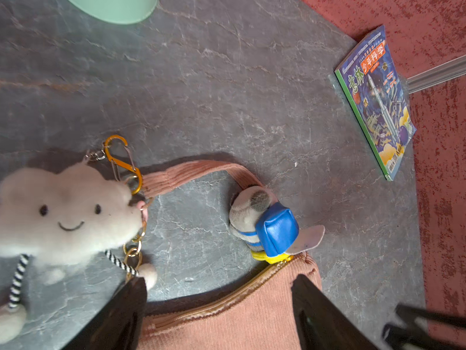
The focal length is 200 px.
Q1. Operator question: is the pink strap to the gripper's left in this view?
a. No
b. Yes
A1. b.

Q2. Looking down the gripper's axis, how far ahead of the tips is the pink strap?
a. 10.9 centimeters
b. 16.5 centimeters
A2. a.

